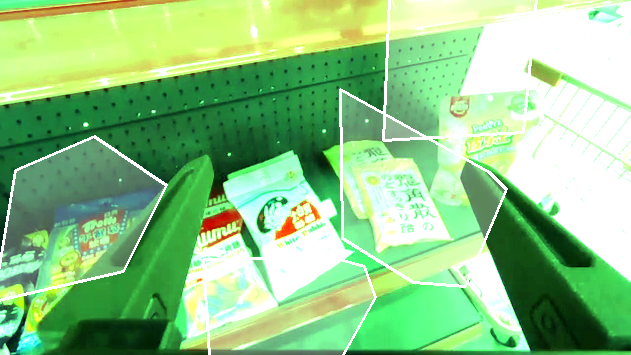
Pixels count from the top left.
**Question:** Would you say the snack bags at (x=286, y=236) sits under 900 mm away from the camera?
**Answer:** yes

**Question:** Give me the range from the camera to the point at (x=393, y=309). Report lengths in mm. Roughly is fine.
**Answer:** approximately 859 mm

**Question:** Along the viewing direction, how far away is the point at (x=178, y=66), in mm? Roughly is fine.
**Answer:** approximately 173 mm

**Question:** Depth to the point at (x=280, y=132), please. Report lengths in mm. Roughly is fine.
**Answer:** approximately 621 mm

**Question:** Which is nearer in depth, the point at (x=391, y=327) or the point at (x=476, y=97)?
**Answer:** the point at (x=476, y=97)

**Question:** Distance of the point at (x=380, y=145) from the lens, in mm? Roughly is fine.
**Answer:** approximately 692 mm

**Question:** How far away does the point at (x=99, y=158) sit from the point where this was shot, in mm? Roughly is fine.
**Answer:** approximately 524 mm

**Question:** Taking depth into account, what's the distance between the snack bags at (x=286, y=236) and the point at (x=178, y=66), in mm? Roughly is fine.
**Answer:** approximately 366 mm

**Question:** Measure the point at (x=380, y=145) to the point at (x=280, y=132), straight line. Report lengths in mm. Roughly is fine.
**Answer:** approximately 220 mm

